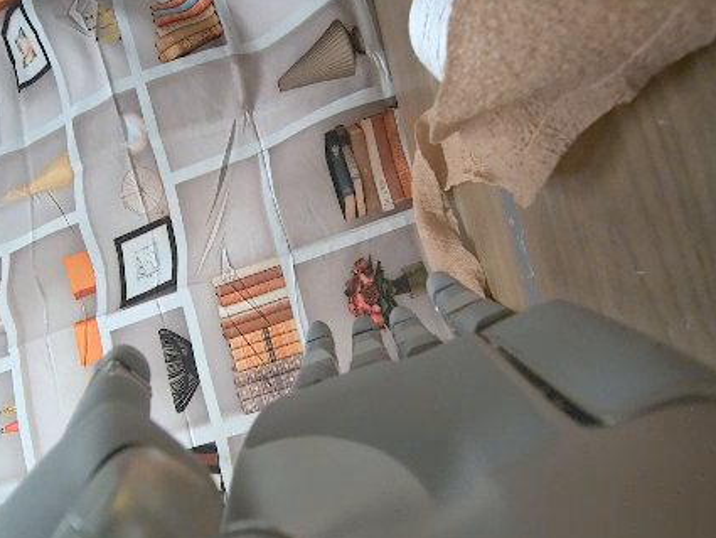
Input: For my depth test, please say which of the spot at pixel (270, 93) and the spot at pixel (448, 81) is the farther object.
Output: the spot at pixel (270, 93)
Input: Find out if the tan fabric @ (585, 56) is farther than 14 centimetres from the camera
Reply YES or NO.
Output: NO
